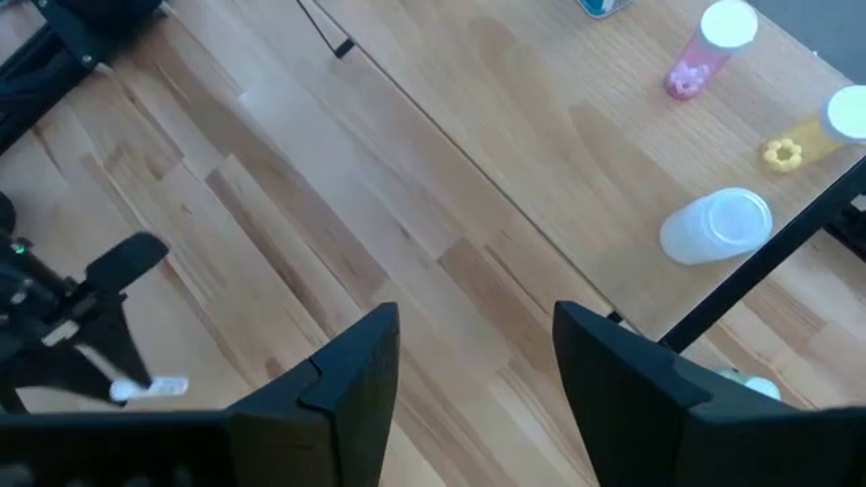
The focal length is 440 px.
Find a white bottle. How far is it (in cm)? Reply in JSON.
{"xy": [720, 229], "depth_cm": 20.8}
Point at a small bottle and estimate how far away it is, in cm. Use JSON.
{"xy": [831, 129], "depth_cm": 20.6}
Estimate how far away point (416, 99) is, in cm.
30.5
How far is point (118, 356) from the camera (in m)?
0.327
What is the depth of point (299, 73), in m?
0.491
